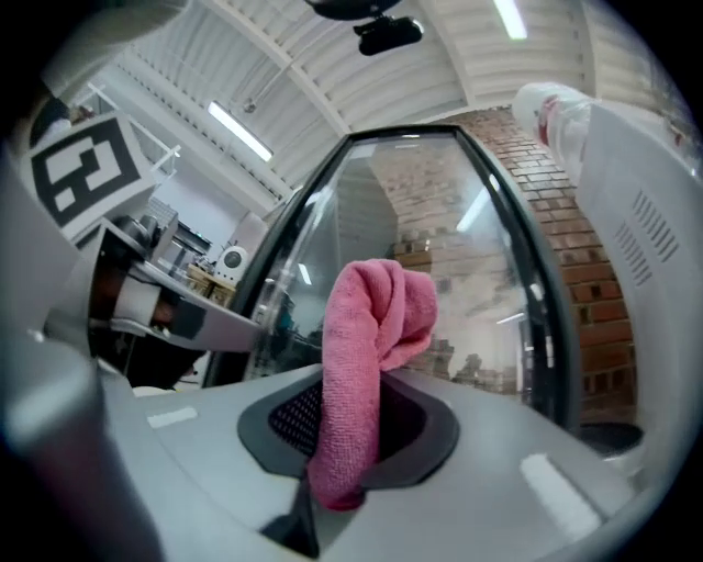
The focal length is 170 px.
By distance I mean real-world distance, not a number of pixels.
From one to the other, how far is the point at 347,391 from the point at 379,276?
0.208ft

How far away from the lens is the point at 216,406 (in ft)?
0.13

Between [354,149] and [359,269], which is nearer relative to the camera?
[359,269]

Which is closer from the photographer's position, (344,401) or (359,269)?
(344,401)

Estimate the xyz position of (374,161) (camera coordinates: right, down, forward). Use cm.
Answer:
(4.9, -27.8, 32.9)

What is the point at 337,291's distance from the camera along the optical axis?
0.10 m

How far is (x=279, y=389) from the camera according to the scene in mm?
63

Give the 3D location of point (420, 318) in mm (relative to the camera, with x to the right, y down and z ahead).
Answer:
(44, 23, 102)

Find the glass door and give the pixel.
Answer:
[439,263]

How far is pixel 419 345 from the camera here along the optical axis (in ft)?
0.34

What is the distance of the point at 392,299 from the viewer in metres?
0.10

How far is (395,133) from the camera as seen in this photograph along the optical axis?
366 mm

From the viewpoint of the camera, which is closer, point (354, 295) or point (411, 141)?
point (354, 295)

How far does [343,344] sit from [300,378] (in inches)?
1.14

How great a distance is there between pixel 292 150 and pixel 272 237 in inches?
122.00

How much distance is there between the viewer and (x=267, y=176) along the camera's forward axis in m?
2.63

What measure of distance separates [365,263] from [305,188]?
259 mm

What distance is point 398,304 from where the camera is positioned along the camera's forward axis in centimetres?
9.6
